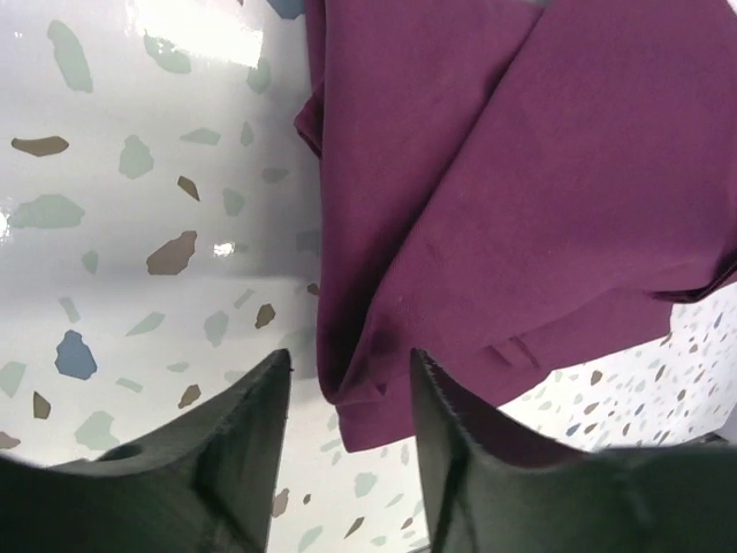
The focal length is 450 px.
Horizontally speaking, is the plum-purple cloth near column 527, row 164 right of the tool tip? Reply YES or NO.
YES
How much distance separates the camera from the plum-purple cloth near column 527, row 164? Use a full sentence.
In this image, the depth of the plum-purple cloth near column 527, row 164 is roughly 8 inches.
